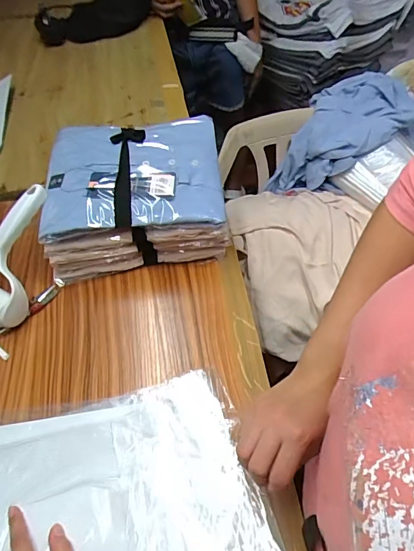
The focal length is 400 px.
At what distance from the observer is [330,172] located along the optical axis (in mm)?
962

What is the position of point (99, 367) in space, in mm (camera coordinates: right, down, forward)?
(-139, 120, 517)

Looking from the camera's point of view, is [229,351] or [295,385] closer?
[295,385]

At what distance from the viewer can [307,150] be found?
3.236ft

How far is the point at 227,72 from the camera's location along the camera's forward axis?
49.22 inches

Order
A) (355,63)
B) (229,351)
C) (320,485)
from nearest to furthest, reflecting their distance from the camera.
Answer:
(320,485), (229,351), (355,63)

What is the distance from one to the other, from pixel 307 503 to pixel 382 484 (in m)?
0.228

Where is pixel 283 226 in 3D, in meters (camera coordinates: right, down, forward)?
(0.161, -0.103, 0.838)

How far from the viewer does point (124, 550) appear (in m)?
0.396

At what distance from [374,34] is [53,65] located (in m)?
1.191

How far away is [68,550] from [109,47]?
1.009 m

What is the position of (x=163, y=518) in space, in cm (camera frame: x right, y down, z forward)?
(-4.4, 24.8, 40.7)

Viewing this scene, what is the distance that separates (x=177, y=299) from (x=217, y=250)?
96mm

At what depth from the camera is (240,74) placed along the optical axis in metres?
1.261

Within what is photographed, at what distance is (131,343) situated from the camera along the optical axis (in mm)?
541

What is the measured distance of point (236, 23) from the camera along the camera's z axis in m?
1.171

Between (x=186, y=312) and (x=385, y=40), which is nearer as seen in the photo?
(x=186, y=312)

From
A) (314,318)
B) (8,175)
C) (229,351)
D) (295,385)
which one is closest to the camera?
(295,385)

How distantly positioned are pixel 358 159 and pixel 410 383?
0.840 meters

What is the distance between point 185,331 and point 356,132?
0.687m

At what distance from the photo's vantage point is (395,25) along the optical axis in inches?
60.37

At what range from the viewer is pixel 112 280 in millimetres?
595

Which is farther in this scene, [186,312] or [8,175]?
[8,175]
